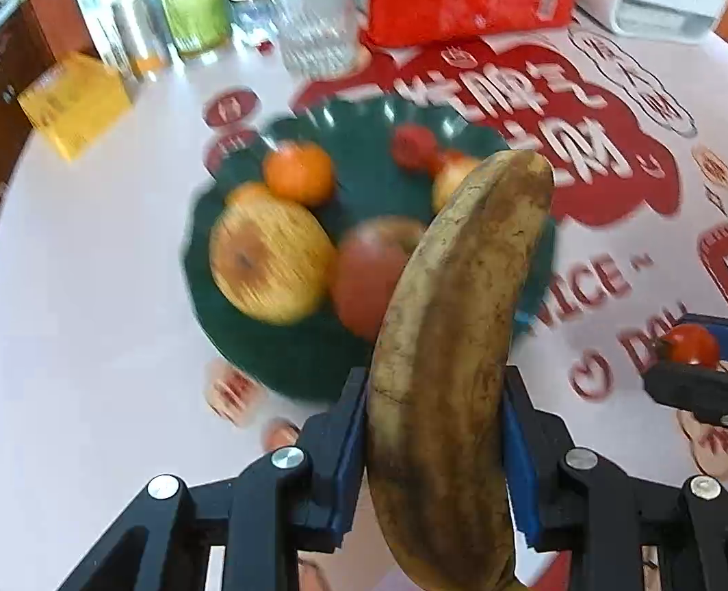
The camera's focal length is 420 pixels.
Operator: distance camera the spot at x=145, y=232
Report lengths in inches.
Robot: 11.9
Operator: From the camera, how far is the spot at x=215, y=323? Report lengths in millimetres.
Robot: 234
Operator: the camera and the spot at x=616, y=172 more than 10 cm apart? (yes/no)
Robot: Yes
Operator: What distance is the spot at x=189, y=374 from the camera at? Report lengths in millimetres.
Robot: 247
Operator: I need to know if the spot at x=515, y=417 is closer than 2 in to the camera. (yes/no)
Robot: No
